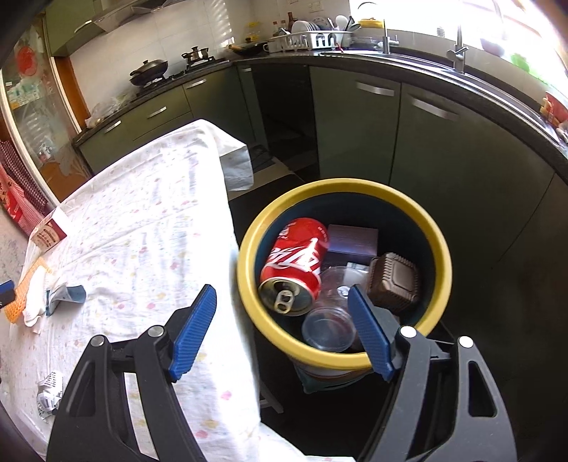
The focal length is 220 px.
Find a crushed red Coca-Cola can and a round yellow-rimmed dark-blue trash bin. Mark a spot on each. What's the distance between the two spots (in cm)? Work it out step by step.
Crushed red Coca-Cola can: pixel (296, 266), depth ≈ 20.0 cm
Round yellow-rimmed dark-blue trash bin: pixel (438, 245), depth ≈ 19.5 cm
Gap across the image ≈ 16.0 cm
Depth gap = 20.0 − 19.5 = 0.5 cm
Straight-line distance = √(gap across the image² + depth gap²) = √(16.0² + 0.5²) = 16.0 cm
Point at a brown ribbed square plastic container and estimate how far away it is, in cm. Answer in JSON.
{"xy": [396, 280], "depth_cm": 20.8}
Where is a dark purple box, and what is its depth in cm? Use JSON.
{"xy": [351, 241], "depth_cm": 29.0}
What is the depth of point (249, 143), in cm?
160.2
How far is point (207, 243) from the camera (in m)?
0.194
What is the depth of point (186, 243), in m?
0.194
